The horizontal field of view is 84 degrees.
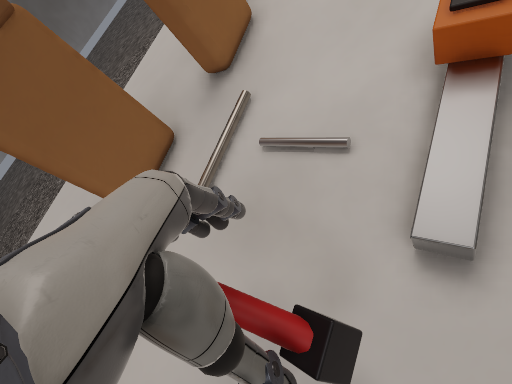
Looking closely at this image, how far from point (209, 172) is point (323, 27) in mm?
283

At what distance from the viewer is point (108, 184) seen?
1.386 ft

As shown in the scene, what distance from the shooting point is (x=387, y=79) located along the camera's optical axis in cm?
32.6

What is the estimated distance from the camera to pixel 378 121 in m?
0.307

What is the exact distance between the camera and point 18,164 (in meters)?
3.941

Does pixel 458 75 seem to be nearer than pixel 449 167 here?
No

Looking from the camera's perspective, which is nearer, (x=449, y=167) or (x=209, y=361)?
(x=209, y=361)

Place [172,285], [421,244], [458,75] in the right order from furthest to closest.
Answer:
[458,75], [421,244], [172,285]

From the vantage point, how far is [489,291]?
19.7 centimetres

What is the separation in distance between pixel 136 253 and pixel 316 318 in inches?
4.68

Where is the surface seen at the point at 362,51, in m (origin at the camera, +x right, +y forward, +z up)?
(0.138, 0.367, 0.182)

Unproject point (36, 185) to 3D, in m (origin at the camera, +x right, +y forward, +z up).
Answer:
(-2.426, 3.129, 0.072)

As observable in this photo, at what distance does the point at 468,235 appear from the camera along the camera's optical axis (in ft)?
0.633

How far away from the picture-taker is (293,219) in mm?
308

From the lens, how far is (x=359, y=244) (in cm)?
25.9

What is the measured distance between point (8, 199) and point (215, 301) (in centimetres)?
449.1

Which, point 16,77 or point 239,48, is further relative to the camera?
point 239,48

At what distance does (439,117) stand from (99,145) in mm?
416

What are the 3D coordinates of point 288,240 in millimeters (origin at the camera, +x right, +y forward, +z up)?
(34, 299, -51)

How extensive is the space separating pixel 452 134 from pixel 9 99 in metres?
0.458

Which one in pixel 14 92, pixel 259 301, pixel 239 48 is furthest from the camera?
pixel 239 48

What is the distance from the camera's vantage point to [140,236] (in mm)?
93
